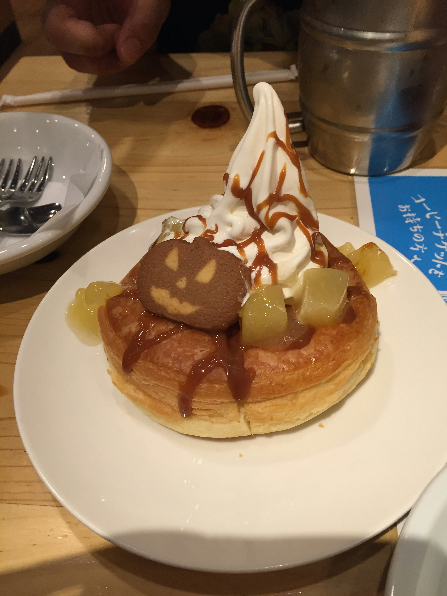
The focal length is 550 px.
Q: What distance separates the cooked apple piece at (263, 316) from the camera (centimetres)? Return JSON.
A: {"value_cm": 26.7}
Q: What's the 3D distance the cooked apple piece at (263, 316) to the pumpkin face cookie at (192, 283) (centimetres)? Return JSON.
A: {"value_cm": 3.9}
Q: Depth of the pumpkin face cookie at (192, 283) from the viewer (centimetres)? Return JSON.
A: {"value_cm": 27.5}
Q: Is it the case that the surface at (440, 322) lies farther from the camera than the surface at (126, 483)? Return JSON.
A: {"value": true}
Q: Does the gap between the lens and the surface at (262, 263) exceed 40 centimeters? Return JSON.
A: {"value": false}
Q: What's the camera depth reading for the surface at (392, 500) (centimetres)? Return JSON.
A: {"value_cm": 24.6}
